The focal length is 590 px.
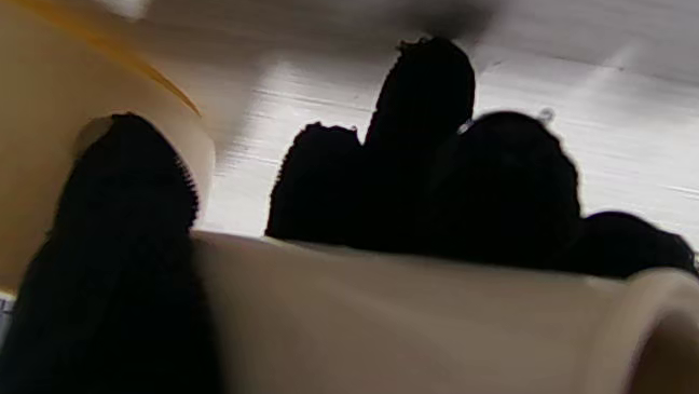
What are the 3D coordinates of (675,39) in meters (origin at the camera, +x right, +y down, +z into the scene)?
(0.054, -0.026, 0.091)

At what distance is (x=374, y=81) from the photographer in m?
0.13

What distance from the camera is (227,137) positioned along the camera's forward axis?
19.4 centimetres

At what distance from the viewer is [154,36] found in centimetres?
12.6

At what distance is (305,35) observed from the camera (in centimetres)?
11.5

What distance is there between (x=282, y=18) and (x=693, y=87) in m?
0.08

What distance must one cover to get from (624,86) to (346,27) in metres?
0.06

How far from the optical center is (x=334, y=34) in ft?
0.37

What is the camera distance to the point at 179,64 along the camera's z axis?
0.14m

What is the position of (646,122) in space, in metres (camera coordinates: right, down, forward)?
(0.067, -0.017, 0.125)

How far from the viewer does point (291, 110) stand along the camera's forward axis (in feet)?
0.52

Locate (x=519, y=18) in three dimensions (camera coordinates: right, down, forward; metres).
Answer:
(0.028, -0.030, 0.094)

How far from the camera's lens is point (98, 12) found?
119 mm

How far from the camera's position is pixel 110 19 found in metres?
0.12

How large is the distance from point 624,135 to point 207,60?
0.10 m
